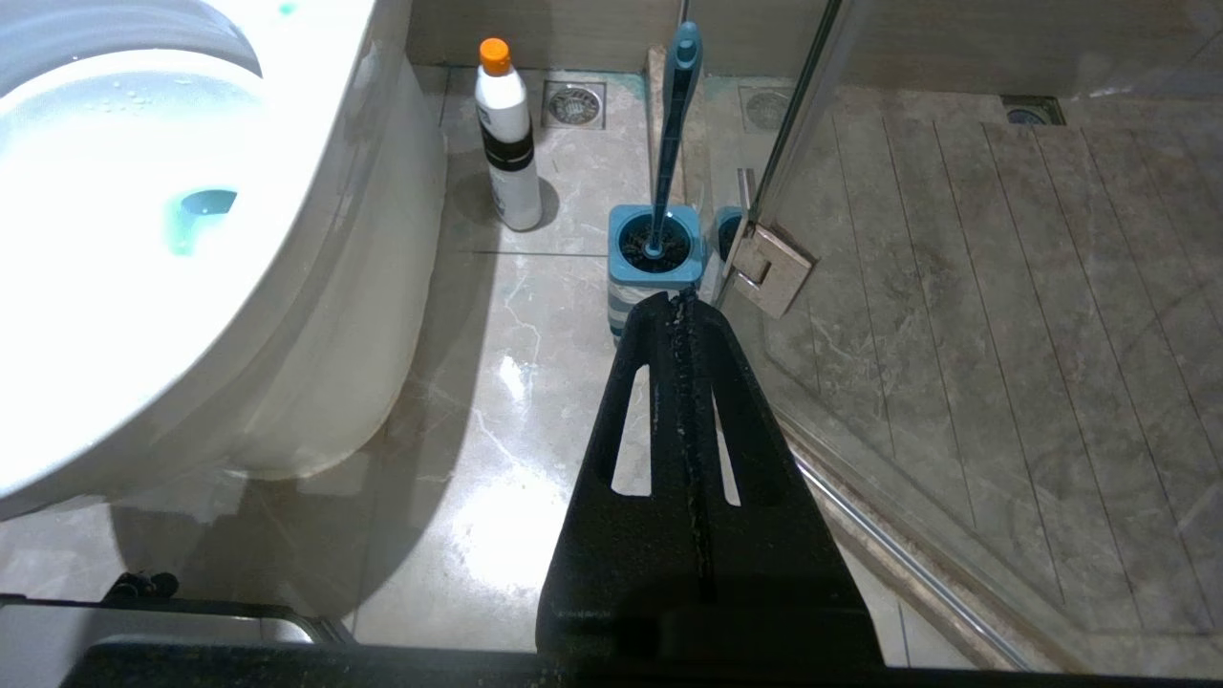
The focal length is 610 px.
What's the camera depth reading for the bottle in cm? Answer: 66.0
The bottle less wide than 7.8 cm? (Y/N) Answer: Y.
